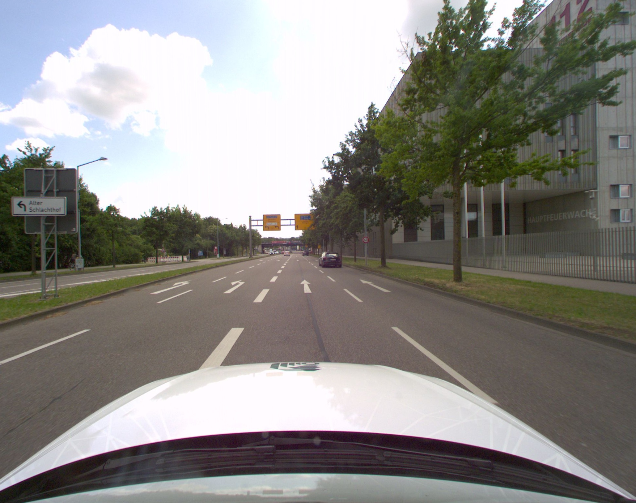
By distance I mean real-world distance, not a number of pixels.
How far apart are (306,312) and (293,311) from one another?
37cm

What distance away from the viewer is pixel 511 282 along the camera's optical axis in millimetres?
13586

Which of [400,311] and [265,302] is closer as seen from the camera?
[400,311]

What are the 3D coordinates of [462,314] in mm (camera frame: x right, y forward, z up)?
(3288, 7271, -1430)

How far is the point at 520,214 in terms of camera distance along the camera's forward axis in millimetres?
42801

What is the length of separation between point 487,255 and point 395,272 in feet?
26.6

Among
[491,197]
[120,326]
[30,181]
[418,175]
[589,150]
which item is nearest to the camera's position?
[120,326]

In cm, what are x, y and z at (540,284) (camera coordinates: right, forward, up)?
(863, 1262, -127)

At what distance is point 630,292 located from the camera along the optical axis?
10.7 meters

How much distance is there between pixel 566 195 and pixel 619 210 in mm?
4730

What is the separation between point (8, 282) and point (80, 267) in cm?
900

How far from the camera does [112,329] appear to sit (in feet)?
17.9

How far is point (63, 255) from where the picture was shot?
117ft

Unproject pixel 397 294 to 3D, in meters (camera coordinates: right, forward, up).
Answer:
(2.64, 10.51, -1.44)

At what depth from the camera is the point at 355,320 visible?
21.5 feet

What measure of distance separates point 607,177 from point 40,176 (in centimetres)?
5138

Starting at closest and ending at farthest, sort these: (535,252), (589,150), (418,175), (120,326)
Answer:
(120,326) → (589,150) → (418,175) → (535,252)

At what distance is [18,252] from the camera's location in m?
27.2

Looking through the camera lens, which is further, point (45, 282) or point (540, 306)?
point (45, 282)

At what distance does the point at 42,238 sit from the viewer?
29752 millimetres

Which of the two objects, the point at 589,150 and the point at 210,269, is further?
the point at 210,269

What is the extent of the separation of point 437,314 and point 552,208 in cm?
4141

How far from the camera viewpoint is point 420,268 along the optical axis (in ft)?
76.4
